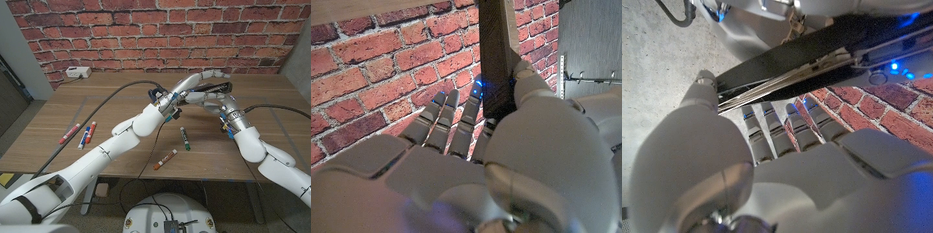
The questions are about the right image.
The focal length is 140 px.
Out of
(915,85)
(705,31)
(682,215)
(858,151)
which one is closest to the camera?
(682,215)

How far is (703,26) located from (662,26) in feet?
0.492

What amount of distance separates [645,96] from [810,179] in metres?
0.840

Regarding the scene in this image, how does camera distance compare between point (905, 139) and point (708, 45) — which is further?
point (708, 45)

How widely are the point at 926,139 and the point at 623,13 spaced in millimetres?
1031

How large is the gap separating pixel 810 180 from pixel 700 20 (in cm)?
71.0

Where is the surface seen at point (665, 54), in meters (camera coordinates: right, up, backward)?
(-0.477, 0.241, -0.565)

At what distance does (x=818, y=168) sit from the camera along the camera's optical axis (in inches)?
2.56

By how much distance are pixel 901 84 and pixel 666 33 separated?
0.856 metres

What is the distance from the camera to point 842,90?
26.58 inches

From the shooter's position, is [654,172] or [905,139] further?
[905,139]

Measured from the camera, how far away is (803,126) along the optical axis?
125 mm

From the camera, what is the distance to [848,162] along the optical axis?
0.064 meters

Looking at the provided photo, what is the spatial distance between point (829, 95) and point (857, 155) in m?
0.705

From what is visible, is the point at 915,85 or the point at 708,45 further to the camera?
the point at 708,45

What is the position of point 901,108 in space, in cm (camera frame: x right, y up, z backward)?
(38.3, 2.1, -50.6)

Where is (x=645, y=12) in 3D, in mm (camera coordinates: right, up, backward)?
(-482, 349, -480)

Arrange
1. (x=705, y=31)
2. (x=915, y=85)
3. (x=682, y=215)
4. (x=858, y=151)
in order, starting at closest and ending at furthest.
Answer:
(x=682, y=215) < (x=858, y=151) < (x=915, y=85) < (x=705, y=31)

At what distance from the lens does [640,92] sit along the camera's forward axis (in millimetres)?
592

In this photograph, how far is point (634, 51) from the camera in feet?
1.697

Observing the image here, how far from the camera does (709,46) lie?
62.0cm

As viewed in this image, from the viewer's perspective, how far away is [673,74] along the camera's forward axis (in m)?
0.612

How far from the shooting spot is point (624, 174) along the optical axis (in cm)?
75.7
